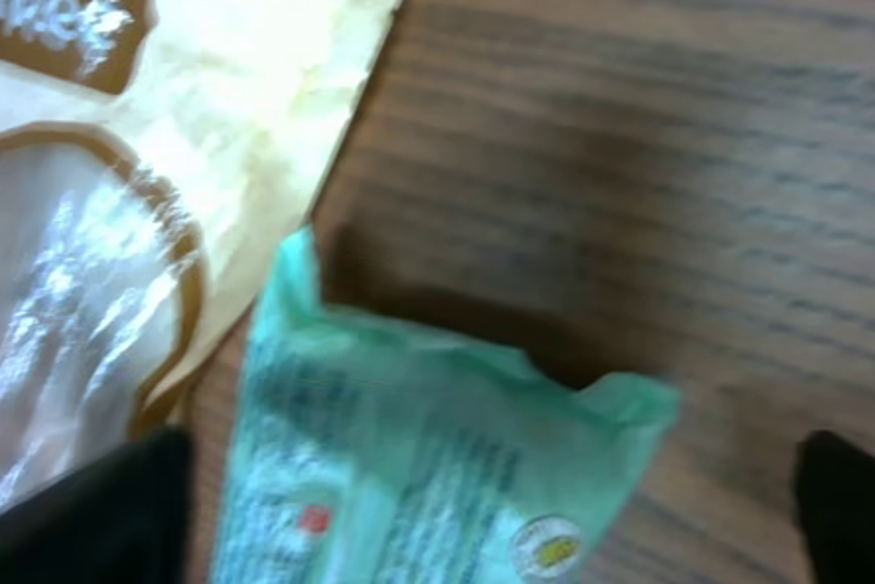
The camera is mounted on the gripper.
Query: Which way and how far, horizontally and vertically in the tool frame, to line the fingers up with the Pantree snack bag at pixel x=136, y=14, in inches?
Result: In the gripper's own frame, pointing the fingers straight at the Pantree snack bag at pixel x=136, y=14 calls for a shift of 3.0 in left and 2.2 in up.
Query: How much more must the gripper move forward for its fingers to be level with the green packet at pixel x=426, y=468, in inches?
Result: To be level with the green packet at pixel x=426, y=468, the gripper must still advance 0.4 in.
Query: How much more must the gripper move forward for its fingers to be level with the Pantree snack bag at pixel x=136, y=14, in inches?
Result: To be level with the Pantree snack bag at pixel x=136, y=14, the gripper must still advance 2.4 in.
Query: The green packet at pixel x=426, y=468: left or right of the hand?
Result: With respect to the fingers, the green packet at pixel x=426, y=468 is located on the left.
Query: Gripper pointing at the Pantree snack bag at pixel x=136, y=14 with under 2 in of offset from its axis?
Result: no
